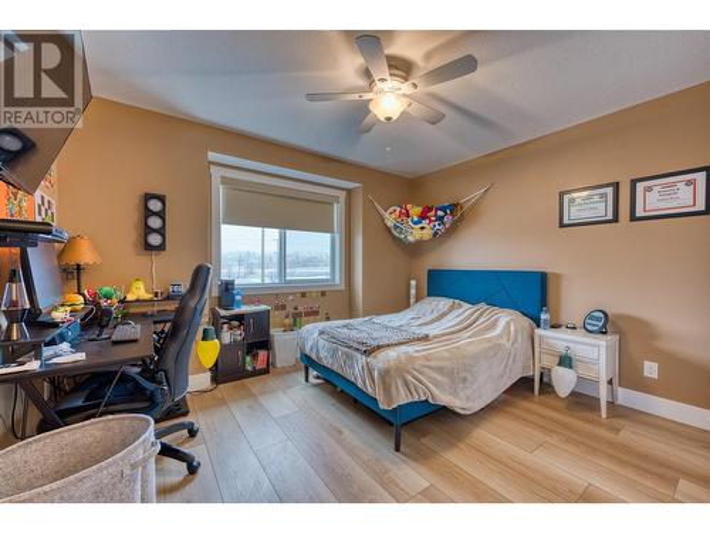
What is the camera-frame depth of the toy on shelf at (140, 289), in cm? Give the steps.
Opposite edges: (124, 296), (153, 296)
Actual span parallel to the image plane ≈ 24.3 cm
Apparent span = 153 - 124 = 29 px
Focal length ≈ 290 px
Depth = focal length · actual span / apparent span = 290 · 24.3 / 29 = 243.0 cm
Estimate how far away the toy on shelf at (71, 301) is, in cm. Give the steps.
Opposite edges: (61, 302), (85, 302)
Actual span parallel to the image plane ≈ 16.1 cm
Apparent span = 85 - 61 = 24 px
Depth = focal length · actual span / apparent span = 290 · 16.1 / 24 = 194.5 cm
